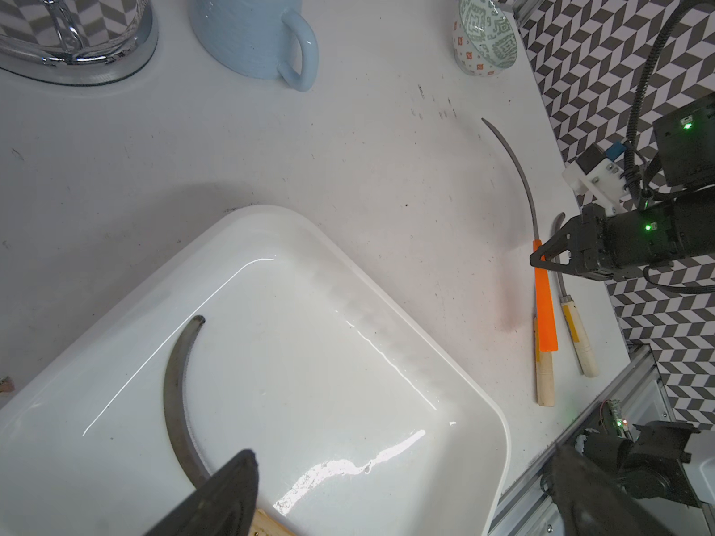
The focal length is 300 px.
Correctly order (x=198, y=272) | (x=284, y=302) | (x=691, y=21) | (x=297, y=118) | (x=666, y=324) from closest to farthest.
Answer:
(x=198, y=272)
(x=284, y=302)
(x=297, y=118)
(x=691, y=21)
(x=666, y=324)

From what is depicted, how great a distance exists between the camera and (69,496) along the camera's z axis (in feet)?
0.75

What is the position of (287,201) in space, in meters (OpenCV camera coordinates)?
(-0.073, -0.065, 0.339)

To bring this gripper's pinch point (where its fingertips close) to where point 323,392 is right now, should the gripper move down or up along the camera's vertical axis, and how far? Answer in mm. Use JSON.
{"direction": "down", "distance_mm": 66}

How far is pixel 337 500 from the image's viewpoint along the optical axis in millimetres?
291

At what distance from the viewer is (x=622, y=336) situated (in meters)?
0.54

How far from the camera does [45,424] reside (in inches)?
8.42

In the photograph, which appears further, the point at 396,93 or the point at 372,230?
the point at 396,93

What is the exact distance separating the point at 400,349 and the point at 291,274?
14.1 cm

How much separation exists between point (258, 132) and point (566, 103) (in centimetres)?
59.9

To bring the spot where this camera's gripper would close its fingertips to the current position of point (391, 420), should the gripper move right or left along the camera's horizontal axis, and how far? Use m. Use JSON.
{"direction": "right", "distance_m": 0.028}

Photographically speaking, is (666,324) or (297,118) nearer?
(297,118)

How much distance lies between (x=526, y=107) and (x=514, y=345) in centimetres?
45.2

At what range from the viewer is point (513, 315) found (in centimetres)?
44.2

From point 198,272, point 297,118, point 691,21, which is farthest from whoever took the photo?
point 691,21

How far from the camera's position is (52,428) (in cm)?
22.5

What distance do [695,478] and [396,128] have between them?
1.708 ft

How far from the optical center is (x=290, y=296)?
1.045ft

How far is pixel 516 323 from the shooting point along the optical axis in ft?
1.45

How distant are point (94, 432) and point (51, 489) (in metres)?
0.04

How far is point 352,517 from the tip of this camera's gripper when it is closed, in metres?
0.27

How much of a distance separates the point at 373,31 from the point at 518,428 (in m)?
0.57

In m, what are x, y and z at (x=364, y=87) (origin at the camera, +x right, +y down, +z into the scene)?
(0.013, -0.223, 0.416)

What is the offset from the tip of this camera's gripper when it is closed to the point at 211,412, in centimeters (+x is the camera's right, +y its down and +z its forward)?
(-13.7, 6.3, 18.0)

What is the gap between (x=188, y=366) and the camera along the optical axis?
0.897ft

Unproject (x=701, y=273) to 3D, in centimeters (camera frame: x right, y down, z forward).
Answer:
(60.5, 0.6, 46.6)
